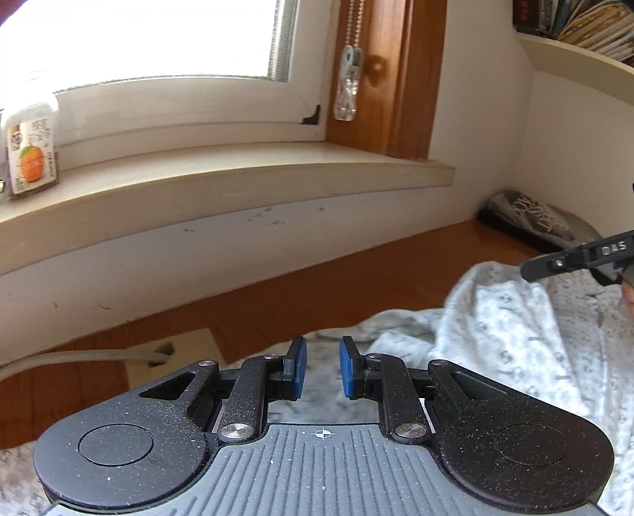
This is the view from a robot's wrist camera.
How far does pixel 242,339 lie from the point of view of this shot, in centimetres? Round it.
20 cm
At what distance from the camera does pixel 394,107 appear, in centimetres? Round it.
28 cm
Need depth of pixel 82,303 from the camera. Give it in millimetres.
161 mm
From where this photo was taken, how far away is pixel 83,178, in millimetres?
144 mm
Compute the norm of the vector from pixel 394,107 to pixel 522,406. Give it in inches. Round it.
12 in
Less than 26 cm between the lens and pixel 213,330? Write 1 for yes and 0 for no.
1
